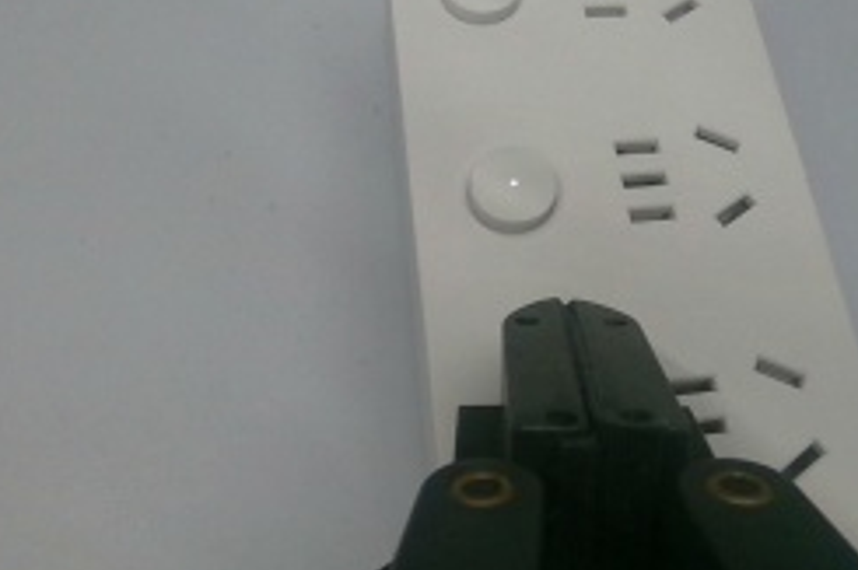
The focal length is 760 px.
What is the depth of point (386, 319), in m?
0.148
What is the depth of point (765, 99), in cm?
13.3
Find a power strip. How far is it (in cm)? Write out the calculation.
Position in the image: (611, 190)
Opposite edges: (419, 276), (824, 238)
Size in the image = √((824 - 419)² + (276 - 238)²) = 407 px
Actual size ≈ 6.6 cm
Depth = focal length · actual size / size in the image = 760 · 6.6 / 407 = 12.3 cm
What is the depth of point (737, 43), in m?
0.137
